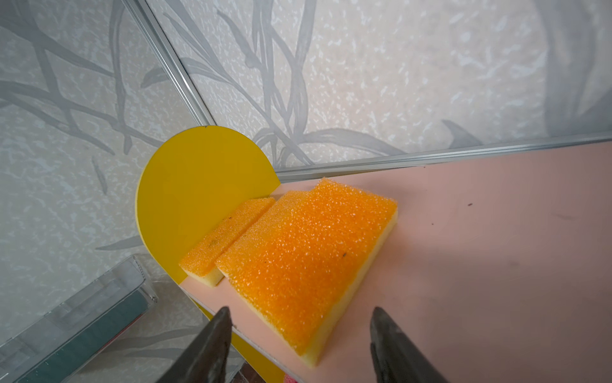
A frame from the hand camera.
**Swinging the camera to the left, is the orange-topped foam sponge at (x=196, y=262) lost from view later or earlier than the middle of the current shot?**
Later.

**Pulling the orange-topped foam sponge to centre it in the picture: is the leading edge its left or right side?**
Right.

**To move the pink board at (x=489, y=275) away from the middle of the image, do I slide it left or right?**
Right.

